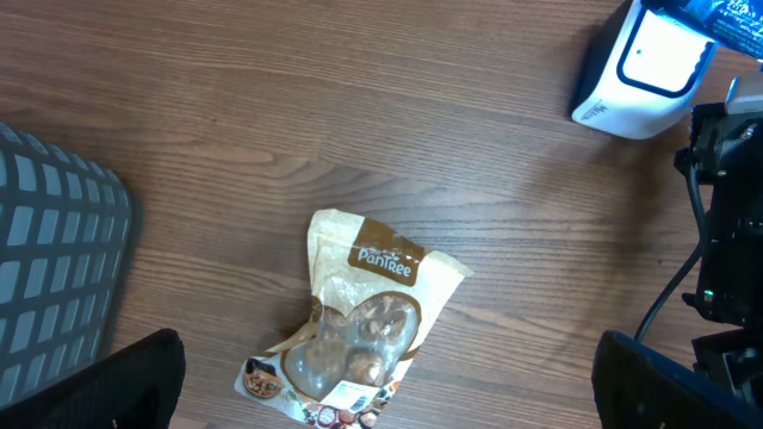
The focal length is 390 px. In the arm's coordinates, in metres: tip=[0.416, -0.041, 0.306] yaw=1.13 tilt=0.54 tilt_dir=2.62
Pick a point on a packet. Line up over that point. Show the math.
Packet: pixel (327, 377)
Going straight down, the gripper lands at: (367, 276)
Error right in the image ~ -0.034 m
Error up in the image ~ -0.088 m
Image right, in the arm's axes = (cos(yaw), sin(yaw)) = (cos(1.13), sin(1.13)) = (0.427, 0.904)
Image up, in the arm's axes = (-sin(yaw), cos(yaw)) = (-0.904, 0.427)
Move = error right * image right + error up * image up = -0.034 * (0.427, 0.904) + (-0.088) * (-0.904, 0.427) = (0.065, -0.068) m
Goal = tip + move = (0.416, -0.041) + (0.065, -0.068) = (0.481, -0.109) m
Distance to move = sqrt(0.065**2 + (-0.068)**2) = 0.094 m
Lined up before the move (within 0.02 m)? 0.094 >= 0.02, so no
